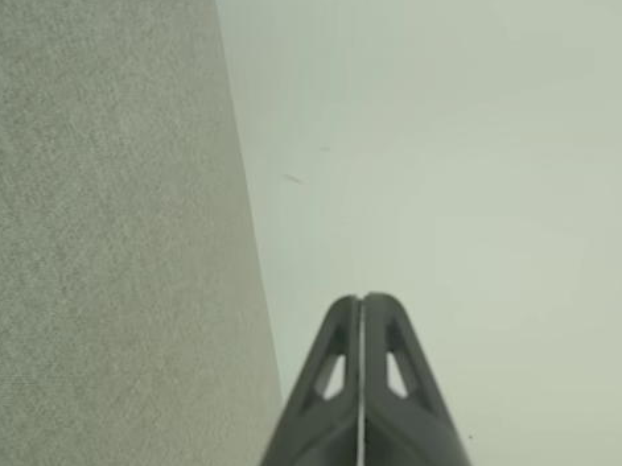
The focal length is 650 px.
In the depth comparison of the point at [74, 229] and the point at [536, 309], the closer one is the point at [74, 229].
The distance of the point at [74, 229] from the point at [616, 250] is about 22 inches.
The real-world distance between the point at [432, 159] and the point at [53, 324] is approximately 18 inches.
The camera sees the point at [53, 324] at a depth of 9 inches.
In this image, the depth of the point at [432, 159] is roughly 24 inches.
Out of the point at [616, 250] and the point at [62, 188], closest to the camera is the point at [62, 188].
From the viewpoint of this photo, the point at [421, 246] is 26 inches away.
